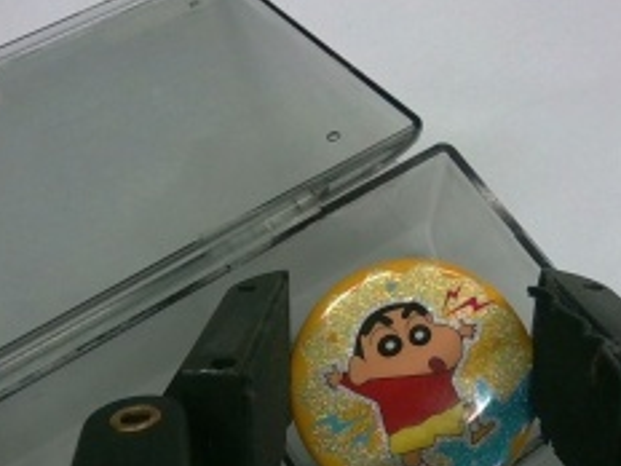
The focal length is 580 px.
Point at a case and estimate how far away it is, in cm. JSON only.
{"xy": [111, 167], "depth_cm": 17.1}
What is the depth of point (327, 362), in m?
0.09
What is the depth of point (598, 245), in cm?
16.4
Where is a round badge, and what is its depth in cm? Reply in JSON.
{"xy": [410, 357], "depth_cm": 9.0}
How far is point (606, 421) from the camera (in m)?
0.07
